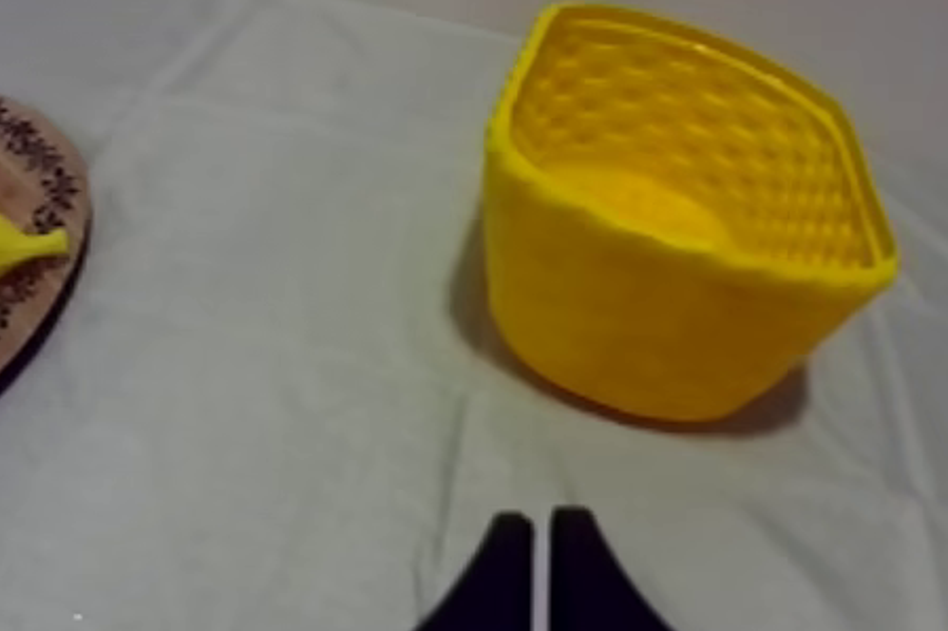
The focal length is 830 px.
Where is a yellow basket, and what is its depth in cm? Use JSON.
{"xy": [691, 247], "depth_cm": 27.9}
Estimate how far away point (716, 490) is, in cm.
34.8
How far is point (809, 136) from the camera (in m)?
0.436
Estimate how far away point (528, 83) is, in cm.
36.5
